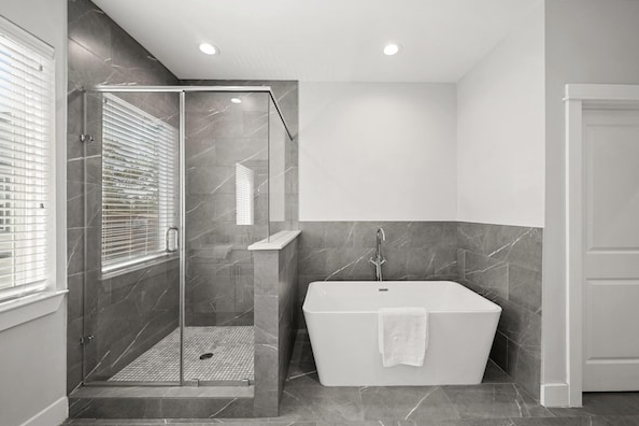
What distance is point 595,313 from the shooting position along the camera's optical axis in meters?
2.22

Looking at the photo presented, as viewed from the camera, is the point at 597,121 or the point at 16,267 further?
the point at 597,121

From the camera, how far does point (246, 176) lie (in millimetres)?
2277

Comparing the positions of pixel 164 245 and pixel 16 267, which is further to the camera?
pixel 164 245

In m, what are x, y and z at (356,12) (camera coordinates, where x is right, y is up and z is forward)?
(0.26, 1.40, 2.26)

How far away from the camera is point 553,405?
2.13m

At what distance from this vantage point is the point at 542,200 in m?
2.14

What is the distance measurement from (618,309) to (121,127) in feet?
11.8

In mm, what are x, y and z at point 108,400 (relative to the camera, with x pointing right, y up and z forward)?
(-1307, -1160, 2098)

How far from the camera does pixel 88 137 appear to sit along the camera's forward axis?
217 centimetres

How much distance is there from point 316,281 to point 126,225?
1869 millimetres

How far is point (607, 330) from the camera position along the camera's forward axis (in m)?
2.22

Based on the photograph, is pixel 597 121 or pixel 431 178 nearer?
pixel 597 121

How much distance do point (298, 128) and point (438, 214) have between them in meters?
1.76

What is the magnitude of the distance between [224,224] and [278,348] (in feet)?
2.89

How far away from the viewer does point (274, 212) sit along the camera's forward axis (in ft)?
8.85

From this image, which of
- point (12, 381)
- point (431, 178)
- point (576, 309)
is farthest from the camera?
point (431, 178)

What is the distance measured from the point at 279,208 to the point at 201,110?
3.53 feet

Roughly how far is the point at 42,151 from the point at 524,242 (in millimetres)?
3123

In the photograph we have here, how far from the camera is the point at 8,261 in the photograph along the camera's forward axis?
5.71 ft

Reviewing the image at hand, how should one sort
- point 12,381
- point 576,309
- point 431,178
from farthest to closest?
point 431,178 → point 576,309 → point 12,381

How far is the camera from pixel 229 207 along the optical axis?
2.25 meters

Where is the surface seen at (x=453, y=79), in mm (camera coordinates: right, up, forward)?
(1399, 1400, 3382)
